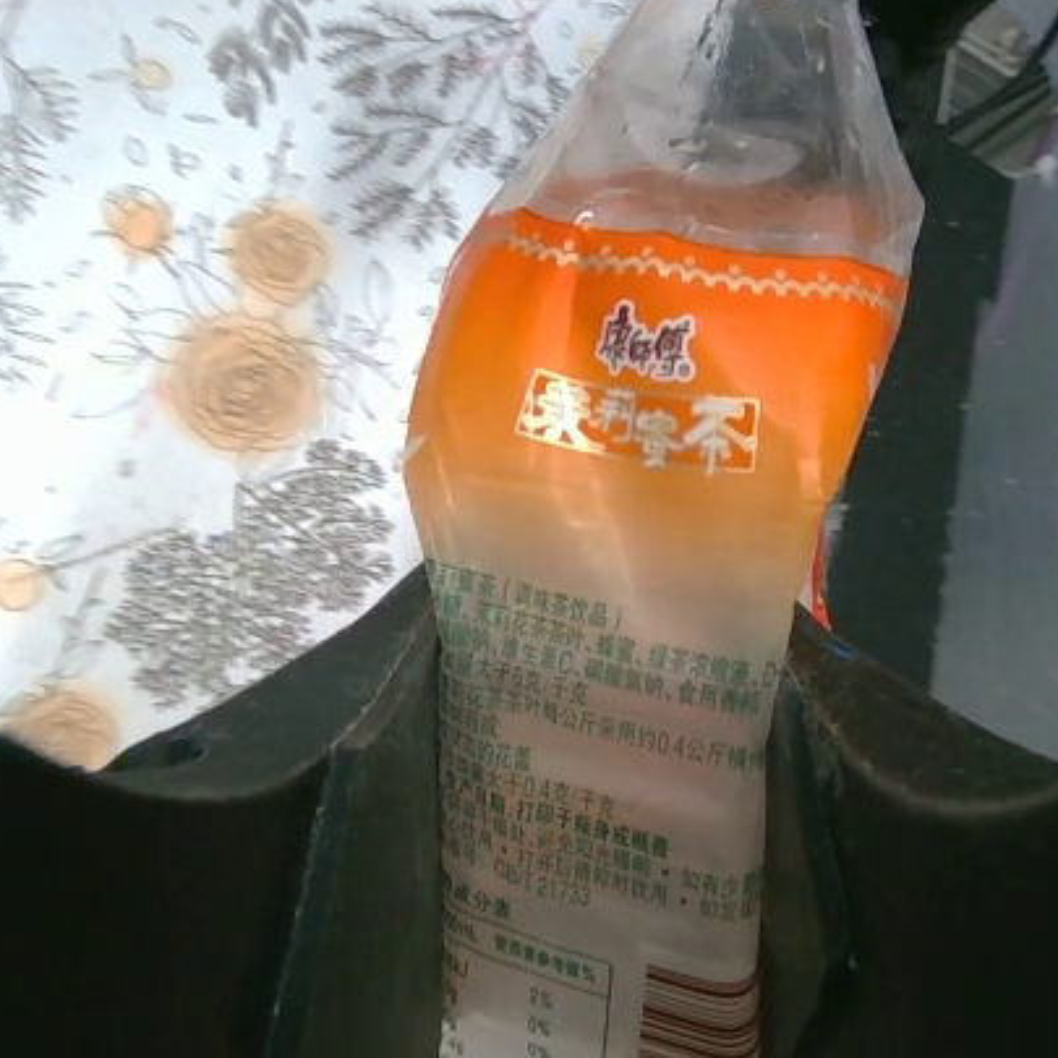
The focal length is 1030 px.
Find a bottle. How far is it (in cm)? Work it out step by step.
Pixel: (672, 306)
Endpoints: (420, 379), (845, 463)
Apparent size = sqrt((845 - 420)**2 + (463 - 379)**2) = 433 px
Real size ~ 4.4 cm
Depth = focal length * real size / apparent size = 1030 * 4.4 / 433 = 10.5 cm
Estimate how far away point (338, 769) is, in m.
0.070
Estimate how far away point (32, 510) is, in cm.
26.0
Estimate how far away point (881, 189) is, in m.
0.110
